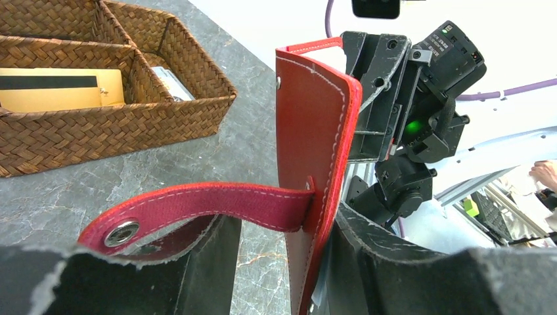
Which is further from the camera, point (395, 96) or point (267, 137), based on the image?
point (267, 137)

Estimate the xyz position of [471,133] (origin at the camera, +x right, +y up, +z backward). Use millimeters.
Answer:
(241, 32, -360)

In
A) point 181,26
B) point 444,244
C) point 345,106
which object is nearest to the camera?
point 345,106

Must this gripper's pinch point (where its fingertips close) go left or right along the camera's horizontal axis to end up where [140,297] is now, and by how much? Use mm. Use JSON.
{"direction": "left", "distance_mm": 22}

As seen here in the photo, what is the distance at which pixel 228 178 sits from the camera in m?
0.397

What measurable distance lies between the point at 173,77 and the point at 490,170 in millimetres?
499

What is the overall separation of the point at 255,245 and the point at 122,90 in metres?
0.255

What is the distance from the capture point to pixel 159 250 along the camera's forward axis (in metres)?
0.072

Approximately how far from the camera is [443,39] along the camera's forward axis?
0.899ft

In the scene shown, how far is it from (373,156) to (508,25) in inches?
21.45

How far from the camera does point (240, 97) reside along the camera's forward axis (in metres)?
0.543

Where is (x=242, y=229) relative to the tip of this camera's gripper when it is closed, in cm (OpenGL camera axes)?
(-4.9, -7.1, -20.8)

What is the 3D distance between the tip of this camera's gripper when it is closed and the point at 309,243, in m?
0.050

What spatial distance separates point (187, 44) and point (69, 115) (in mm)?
245

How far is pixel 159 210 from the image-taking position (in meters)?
0.089

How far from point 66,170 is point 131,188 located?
0.200 ft

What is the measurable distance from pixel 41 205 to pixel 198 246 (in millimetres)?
262

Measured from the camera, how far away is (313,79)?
0.340ft

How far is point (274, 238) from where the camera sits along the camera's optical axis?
377mm

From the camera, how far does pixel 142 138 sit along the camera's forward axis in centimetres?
32.6

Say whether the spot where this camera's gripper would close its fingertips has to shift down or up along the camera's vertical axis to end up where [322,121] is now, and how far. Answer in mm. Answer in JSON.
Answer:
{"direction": "up", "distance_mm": 31}

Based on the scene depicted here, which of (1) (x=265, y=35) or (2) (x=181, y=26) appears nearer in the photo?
(2) (x=181, y=26)

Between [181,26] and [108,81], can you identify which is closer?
[108,81]

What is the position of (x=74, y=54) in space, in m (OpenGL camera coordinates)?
(-0.219, 0.109, -0.295)

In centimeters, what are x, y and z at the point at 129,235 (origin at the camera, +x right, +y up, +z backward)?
(-4.7, -2.3, -8.5)

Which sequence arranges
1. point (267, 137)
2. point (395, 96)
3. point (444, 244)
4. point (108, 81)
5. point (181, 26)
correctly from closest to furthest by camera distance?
point (395, 96), point (108, 81), point (181, 26), point (267, 137), point (444, 244)

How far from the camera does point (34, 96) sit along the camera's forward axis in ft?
0.925
